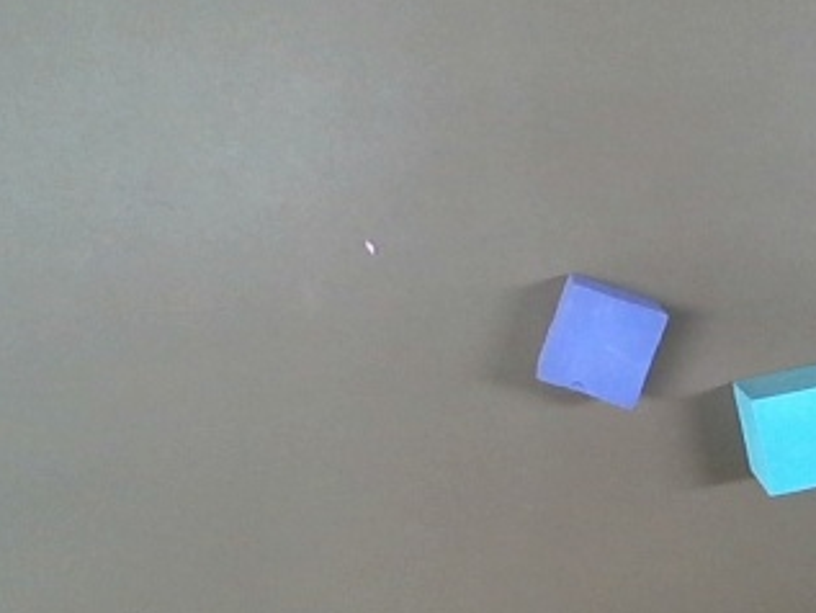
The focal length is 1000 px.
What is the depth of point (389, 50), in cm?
61.3
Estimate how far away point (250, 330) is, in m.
0.631
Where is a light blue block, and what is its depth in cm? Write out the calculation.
Location: (799, 415)
Edge pixels: (791, 369), (815, 487)
Apparent size = sqrt((815 - 791)^2 + (487 - 369)^2) = 120 px
True size ≈ 7.3 cm
Distance = focal length * true size / apparent size = 1000 * 7.3 / 120 = 60.8 cm
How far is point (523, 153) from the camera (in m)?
0.620
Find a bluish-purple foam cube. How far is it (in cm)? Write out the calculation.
Location: (606, 336)
Edge pixels: (585, 393), (619, 290)
Apparent size = sqrt((619 - 585)^2 + (393 - 290)^2) = 108 px
True size ≈ 6.2 cm
Distance = focal length * true size / apparent size = 1000 * 6.2 / 108 = 57.4 cm
